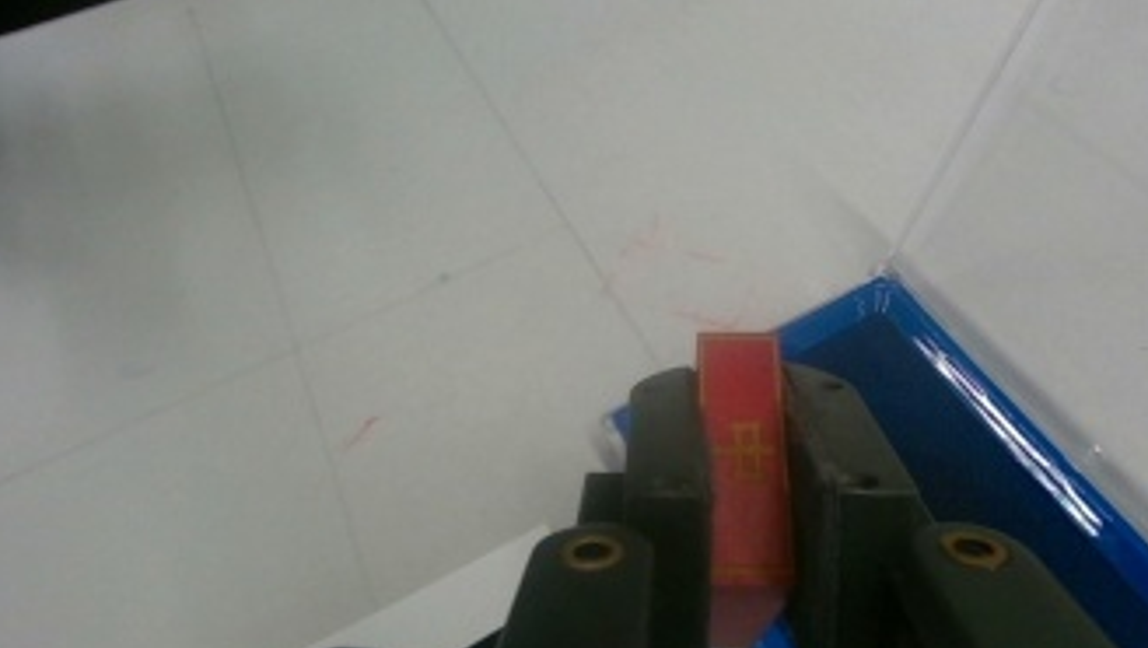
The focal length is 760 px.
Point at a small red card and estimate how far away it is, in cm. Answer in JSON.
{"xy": [736, 359], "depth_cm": 10.6}
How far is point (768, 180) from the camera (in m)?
0.246
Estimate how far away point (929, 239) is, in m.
0.226
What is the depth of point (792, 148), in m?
0.253
